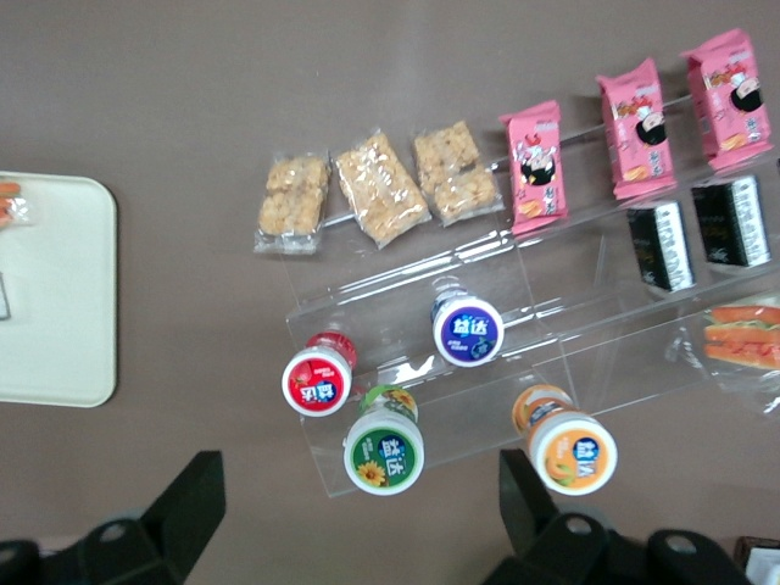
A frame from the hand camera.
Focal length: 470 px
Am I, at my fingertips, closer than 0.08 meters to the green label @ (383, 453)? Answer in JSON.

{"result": false}

